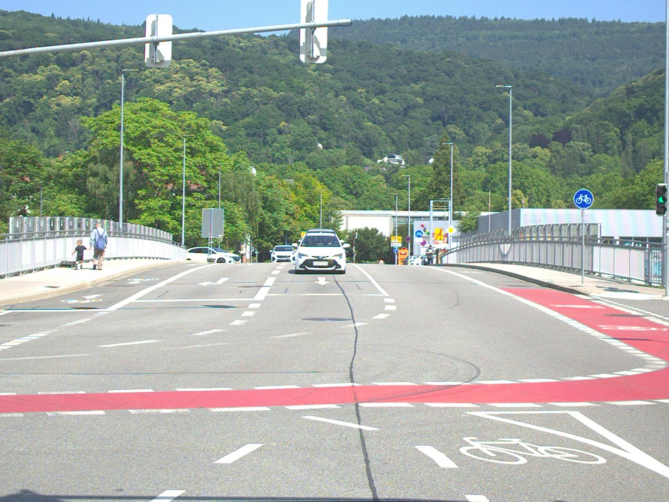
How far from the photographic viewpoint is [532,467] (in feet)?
32.5

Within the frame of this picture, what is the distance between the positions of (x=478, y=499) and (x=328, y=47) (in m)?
20.7

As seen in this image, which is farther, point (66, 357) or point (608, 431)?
point (66, 357)

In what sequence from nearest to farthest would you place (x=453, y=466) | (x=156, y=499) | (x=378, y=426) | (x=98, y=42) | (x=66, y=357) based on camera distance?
(x=156, y=499), (x=453, y=466), (x=378, y=426), (x=66, y=357), (x=98, y=42)

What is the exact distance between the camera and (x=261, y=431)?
11400 millimetres

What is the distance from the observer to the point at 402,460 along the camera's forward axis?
9.99 m

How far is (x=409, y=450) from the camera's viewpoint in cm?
1046

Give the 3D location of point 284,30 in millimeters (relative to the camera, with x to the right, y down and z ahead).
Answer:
(-986, -4316, 28267)

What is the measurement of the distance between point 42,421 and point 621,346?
12655 mm

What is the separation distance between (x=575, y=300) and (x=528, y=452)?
26.3 metres

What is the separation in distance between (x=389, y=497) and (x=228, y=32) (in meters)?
20.8

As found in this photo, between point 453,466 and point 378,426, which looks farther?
point 378,426

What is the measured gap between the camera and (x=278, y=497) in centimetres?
842

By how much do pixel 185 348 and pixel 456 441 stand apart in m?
9.49

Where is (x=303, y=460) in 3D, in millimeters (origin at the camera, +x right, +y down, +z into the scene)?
(-216, 1435, 9869)

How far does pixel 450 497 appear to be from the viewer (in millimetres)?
8561

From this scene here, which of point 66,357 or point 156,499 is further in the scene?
point 66,357

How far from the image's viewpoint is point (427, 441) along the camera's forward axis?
1104cm

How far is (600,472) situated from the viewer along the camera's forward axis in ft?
32.1

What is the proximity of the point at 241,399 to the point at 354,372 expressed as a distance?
314 centimetres

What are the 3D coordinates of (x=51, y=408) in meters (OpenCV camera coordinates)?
(-2.55, 1.41, 12.89)

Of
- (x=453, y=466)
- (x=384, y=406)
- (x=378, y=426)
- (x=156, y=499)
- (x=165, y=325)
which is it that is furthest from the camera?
(x=165, y=325)

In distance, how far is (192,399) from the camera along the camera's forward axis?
45.2 ft
